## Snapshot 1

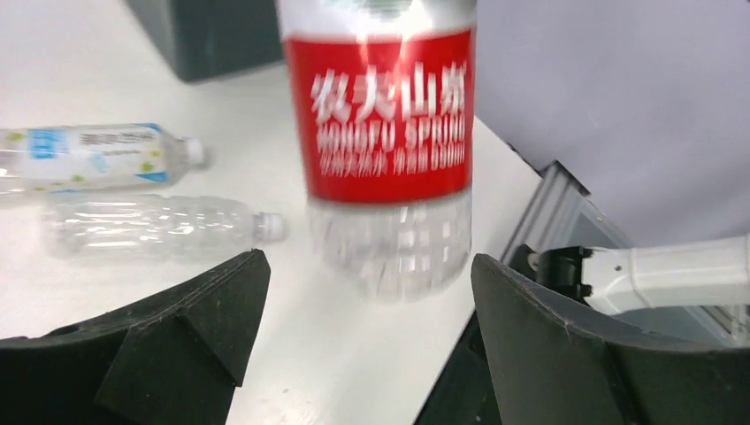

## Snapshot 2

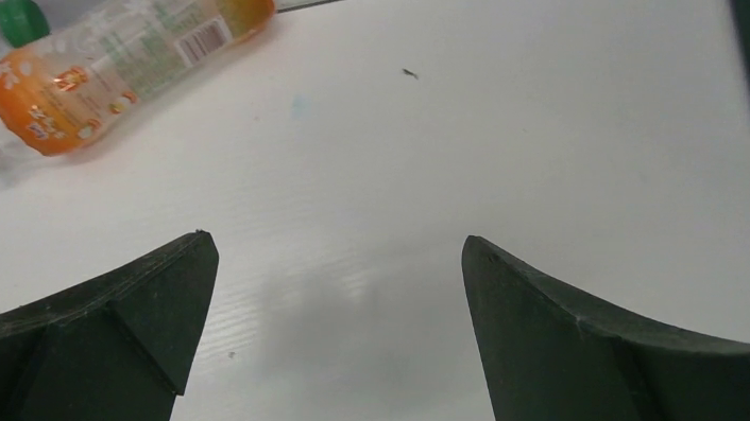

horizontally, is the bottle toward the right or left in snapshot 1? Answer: left
